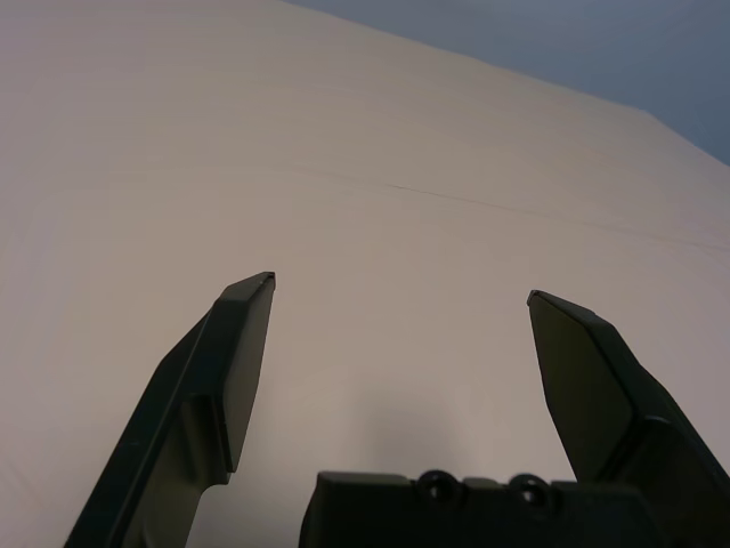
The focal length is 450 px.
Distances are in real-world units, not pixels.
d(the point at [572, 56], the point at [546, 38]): 0.054 m
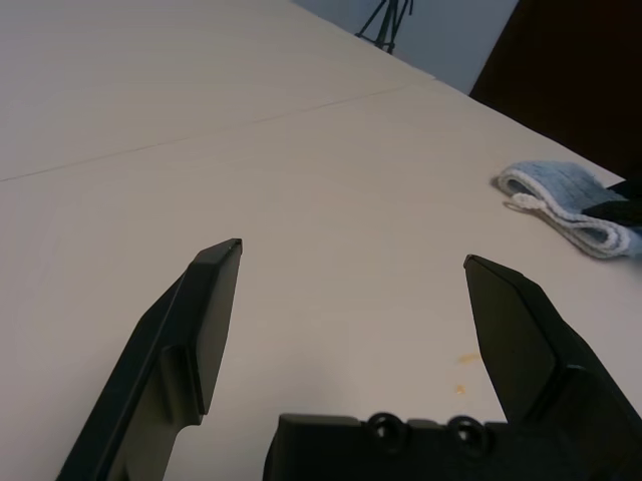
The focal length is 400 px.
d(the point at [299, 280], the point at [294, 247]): 0.033 m
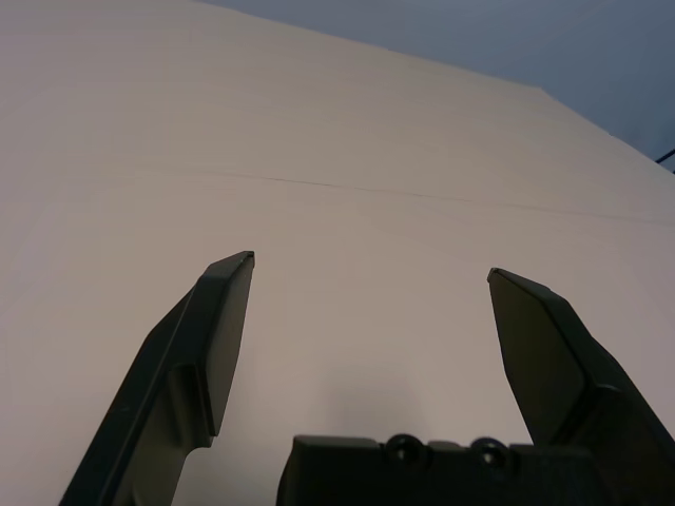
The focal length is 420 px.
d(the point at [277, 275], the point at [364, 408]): 0.091 m
